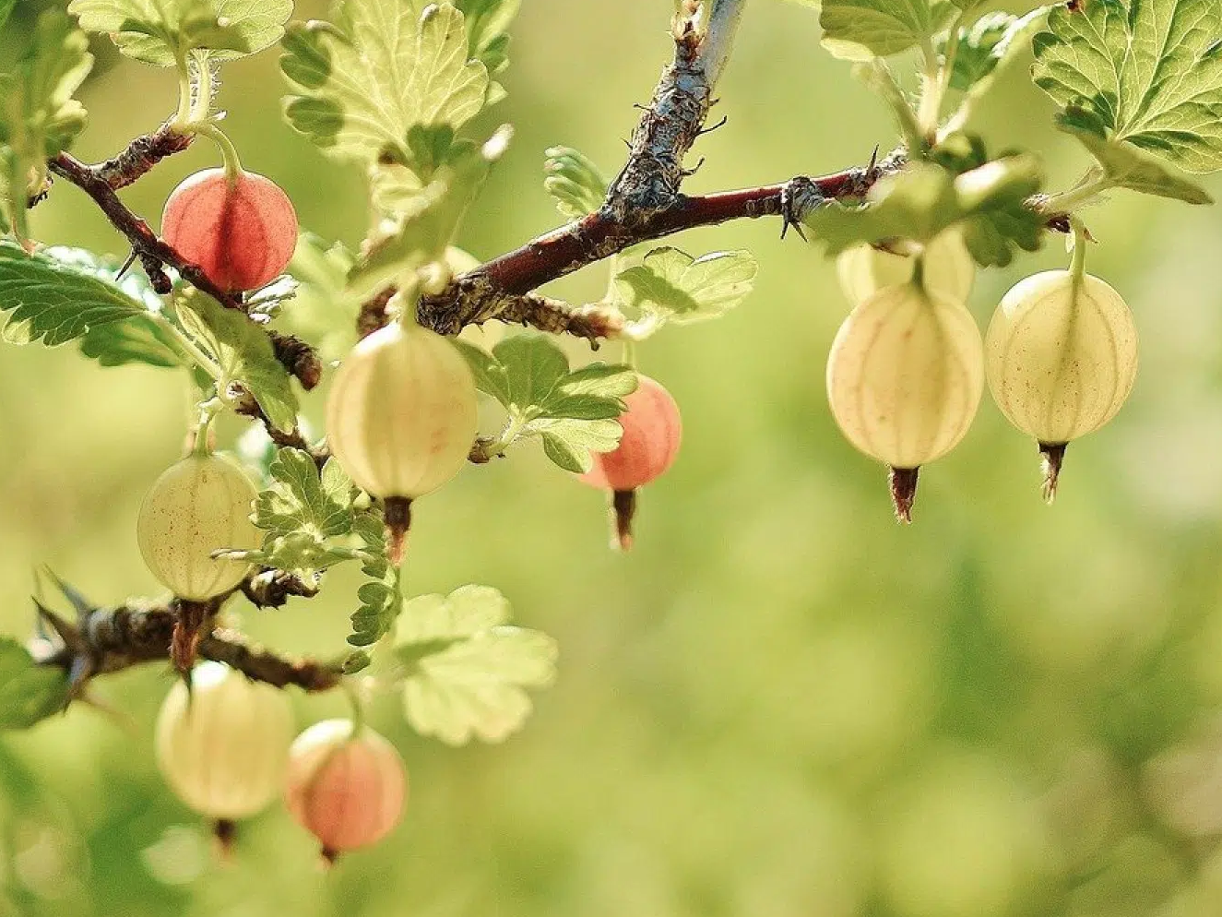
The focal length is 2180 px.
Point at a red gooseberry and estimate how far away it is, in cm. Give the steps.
Pixel: (636, 451)
Endpoints: (619, 547), (659, 384)
Size in the image = sqrt((659 - 619)^2 + (547 - 384)^2) = 168 px
Real size ≈ 1.9 cm
Depth = focal length * real size / size in the image = 2180 * 1.9 / 168 = 24.7 cm
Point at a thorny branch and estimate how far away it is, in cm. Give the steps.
Pixel: (160, 247)
Endpoints: (61, 152), (316, 382)
Size in the image = sqrt((316 - 61)^2 + (382 - 152)^2) = 343 px
Real size ≈ 3.5 cm
Depth = focal length * real size / size in the image = 2180 * 3.5 / 343 = 22.2 cm
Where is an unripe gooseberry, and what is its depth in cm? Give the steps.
Pixel: (906, 380)
Endpoints: (897, 517), (913, 283)
Size in the image = sqrt((913 - 897)^2 + (517 - 283)^2) = 235 px
Real size ≈ 2.3 cm
Depth = focal length * real size / size in the image = 2180 * 2.3 / 235 = 21.3 cm
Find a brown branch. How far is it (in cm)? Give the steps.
Pixel: (619, 235)
Endpoints: (421, 316), (902, 157)
Size in the image = sqrt((902 - 421)^2 + (316 - 157)^2) = 507 px
Real size ≈ 5.1 cm
Depth = focal length * real size / size in the image = 2180 * 5.1 / 507 = 21.9 cm
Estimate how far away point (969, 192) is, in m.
0.19
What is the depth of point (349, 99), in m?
0.21
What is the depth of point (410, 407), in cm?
19.9
